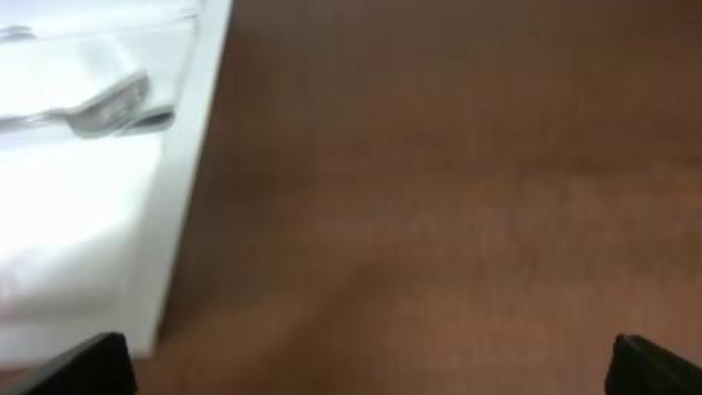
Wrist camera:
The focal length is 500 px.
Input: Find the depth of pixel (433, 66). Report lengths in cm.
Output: 32
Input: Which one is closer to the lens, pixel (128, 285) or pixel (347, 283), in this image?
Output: pixel (128, 285)
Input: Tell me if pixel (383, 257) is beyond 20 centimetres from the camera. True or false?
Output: True
